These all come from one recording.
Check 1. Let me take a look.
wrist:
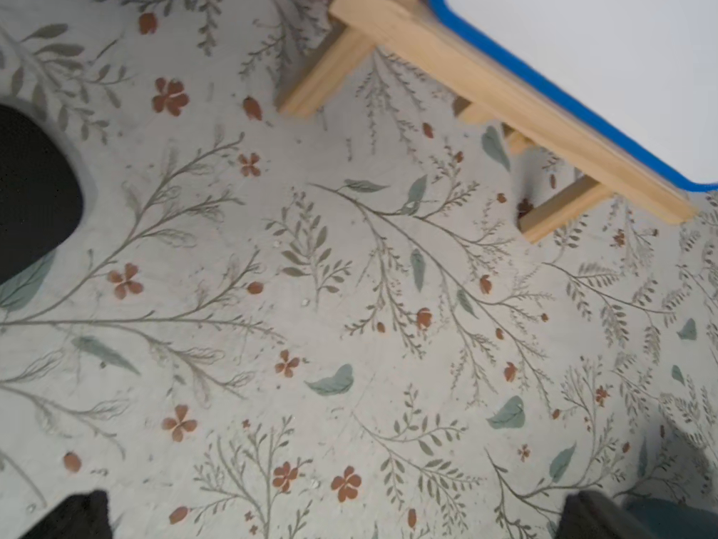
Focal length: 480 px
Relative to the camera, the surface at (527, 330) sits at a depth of 327 millimeters.
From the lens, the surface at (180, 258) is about 209 millimeters away.
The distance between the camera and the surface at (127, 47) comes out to 199 millimeters.
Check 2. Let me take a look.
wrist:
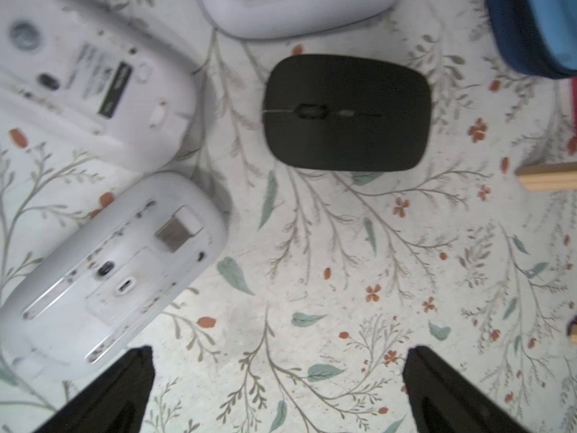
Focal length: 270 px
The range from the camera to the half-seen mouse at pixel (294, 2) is 125 millimeters.
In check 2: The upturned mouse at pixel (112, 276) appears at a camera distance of 122 millimeters.
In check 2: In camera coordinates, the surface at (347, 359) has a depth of 208 millimeters.
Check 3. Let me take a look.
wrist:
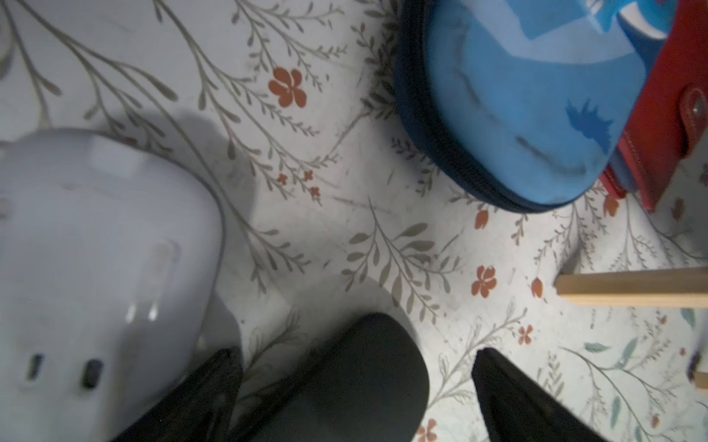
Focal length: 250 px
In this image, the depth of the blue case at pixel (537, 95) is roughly 88 millimeters.
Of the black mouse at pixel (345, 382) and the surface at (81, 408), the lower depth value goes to the surface at (81, 408).
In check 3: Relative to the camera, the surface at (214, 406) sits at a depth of 80 millimeters.
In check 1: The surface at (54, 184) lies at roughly 173 millimeters from the camera.
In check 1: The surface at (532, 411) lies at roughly 327 millimeters from the camera.
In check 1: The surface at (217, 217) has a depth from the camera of 219 millimeters.
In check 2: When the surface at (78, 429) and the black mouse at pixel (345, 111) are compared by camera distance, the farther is the black mouse at pixel (345, 111).
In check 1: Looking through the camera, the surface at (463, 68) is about 188 millimeters away.
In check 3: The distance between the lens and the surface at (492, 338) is 136 millimeters.
